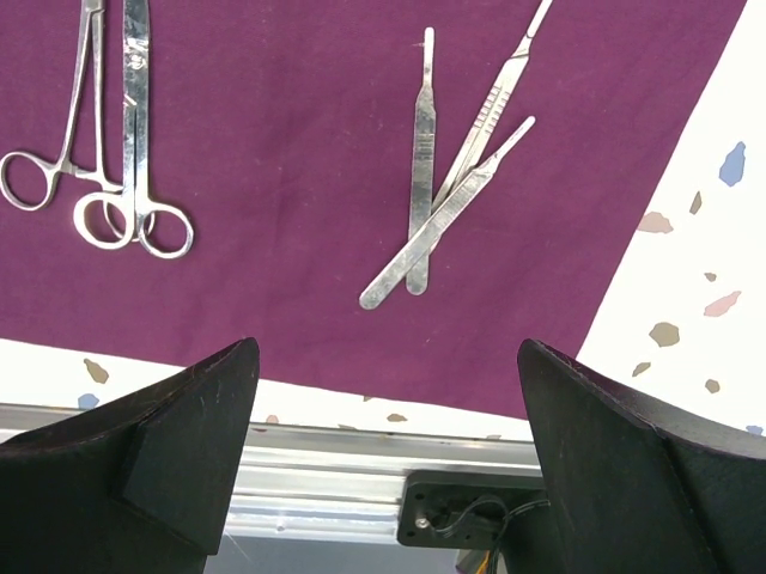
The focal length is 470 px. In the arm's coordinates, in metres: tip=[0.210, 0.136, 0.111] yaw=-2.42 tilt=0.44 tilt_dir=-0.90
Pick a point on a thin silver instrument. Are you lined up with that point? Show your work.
Thin silver instrument: at (424, 239)
Going straight down, the gripper lands at: (385, 247)
Offset right in the image: about 0.019 m
Offset up in the image: about 0.005 m
Image right, in the arm's axes = (cos(yaw), sin(yaw)) = (cos(-2.42), sin(-2.42)) = (-0.751, -0.661)
Image up, in the arm's axes = (-sin(yaw), cos(yaw)) = (0.661, -0.751)
Move = offset right * image right + offset up * image up = 0.019 * (-0.751, -0.661) + 0.005 * (0.661, -0.751) = (-0.011, -0.016) m
Target = tip + move = (0.210, 0.136) + (-0.011, -0.016) = (0.199, 0.120) m
Length of the move = sqrt((-0.011)^2 + (-0.016)^2) = 0.019 m
Lined up (within 0.02 m)? 0.019 < 0.02, so yes
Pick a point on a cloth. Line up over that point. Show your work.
Cloth: at (283, 98)
Going straight down, the gripper lands at: (385, 247)
Offset right in the image: about -0.043 m
Offset up in the image: about 0.070 m
Image right, in the arm's axes = (cos(yaw), sin(yaw)) = (cos(-2.42), sin(-2.42)) = (-0.751, -0.661)
Image up, in the arm's axes = (-sin(yaw), cos(yaw)) = (0.661, -0.751)
Move = offset right * image right + offset up * image up = -0.043 * (-0.751, -0.661) + 0.070 * (0.661, -0.751) = (0.079, -0.024) m
Target = tip + move = (0.210, 0.136) + (0.079, -0.024) = (0.289, 0.112) m
Length of the move = sqrt(0.079^2 + (-0.024)^2) = 0.083 m
Already lined up (within 0.02 m)? 0.083 >= 0.02, so no
